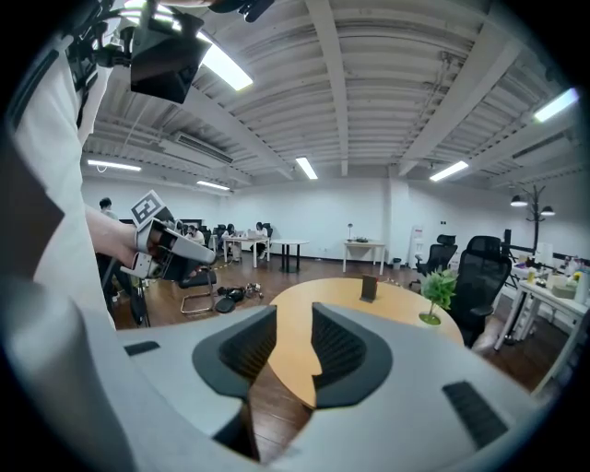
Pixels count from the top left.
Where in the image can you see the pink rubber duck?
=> not in frame
Locate the card stand and estimate the distance from the camera (cm).
=> (369, 289), 74 cm
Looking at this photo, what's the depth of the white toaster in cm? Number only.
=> not in this picture
